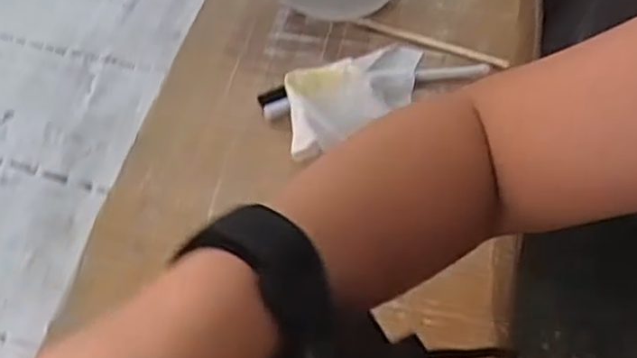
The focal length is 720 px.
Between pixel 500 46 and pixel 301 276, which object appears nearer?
pixel 301 276

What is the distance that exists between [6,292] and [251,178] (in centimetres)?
18.0

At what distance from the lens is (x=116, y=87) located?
59.8 cm

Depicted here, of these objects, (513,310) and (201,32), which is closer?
(513,310)

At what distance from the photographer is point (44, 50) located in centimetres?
64.6

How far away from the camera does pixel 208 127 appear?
50.9cm

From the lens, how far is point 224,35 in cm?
57.0

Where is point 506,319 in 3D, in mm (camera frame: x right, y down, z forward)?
(109, 82, 428)

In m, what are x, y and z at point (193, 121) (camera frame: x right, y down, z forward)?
(-0.090, -0.042, 0.509)

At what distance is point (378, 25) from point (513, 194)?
0.30 meters

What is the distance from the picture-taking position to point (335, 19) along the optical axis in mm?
585

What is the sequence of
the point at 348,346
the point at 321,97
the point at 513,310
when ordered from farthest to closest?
the point at 321,97, the point at 513,310, the point at 348,346

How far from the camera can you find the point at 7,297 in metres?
0.47

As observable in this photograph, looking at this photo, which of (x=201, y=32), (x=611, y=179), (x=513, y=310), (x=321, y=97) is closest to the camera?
(x=611, y=179)

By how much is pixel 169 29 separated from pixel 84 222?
213 millimetres

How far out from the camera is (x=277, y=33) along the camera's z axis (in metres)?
0.58

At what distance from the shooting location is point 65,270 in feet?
1.57

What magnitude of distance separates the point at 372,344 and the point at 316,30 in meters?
0.40

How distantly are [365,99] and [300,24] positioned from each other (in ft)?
0.38

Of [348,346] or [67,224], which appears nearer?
[348,346]

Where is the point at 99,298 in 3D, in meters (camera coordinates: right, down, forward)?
(-0.136, 0.074, 0.444)

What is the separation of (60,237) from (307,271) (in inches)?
13.06

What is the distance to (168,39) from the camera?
2.075ft
